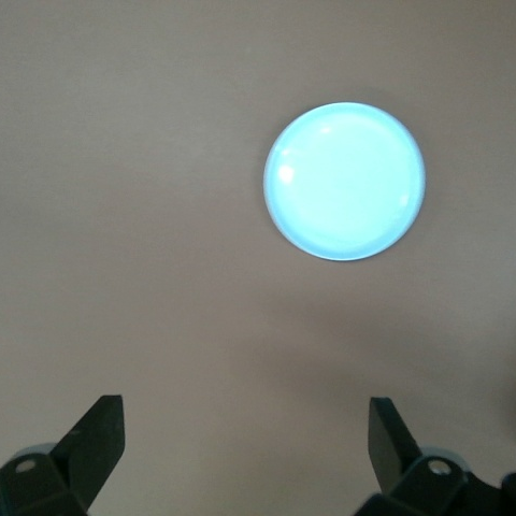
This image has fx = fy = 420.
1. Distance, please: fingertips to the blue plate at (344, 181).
Approx. 38.9 centimeters
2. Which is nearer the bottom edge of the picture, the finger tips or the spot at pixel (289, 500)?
The spot at pixel (289, 500)
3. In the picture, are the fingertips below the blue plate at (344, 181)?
Yes
